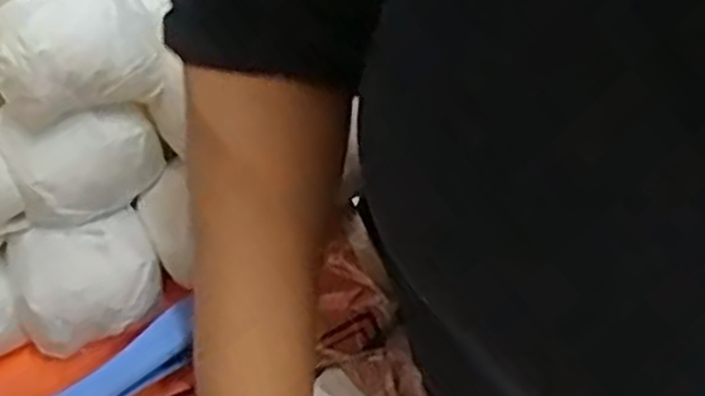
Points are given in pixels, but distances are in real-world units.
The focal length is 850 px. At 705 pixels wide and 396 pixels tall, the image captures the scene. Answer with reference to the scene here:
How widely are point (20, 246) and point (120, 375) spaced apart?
9.3 centimetres

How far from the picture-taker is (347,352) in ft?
1.572

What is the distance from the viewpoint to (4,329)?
0.479 m

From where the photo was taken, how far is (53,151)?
0.455m

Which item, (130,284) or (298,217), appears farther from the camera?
(130,284)

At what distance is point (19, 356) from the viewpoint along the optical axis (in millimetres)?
497

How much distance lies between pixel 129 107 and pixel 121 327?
12.4 cm

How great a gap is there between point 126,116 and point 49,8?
0.223ft

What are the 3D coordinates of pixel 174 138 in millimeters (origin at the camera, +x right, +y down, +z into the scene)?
(-104, -35, 503)

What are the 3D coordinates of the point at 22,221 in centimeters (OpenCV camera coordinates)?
(-18.0, 1.3, 47.3)

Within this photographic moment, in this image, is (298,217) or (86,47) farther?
(86,47)

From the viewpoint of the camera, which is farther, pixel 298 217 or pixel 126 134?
pixel 126 134

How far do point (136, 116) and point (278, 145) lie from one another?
0.136m

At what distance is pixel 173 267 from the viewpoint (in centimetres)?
50.2

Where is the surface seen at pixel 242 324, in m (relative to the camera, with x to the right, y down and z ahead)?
(-0.049, 0.057, 0.383)

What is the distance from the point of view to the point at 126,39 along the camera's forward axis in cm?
45.3

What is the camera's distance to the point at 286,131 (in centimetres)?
36.9

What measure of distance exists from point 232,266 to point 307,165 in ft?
0.182

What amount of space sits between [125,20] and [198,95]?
0.109 meters

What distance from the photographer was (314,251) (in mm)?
392

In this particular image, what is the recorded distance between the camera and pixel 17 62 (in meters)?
0.434
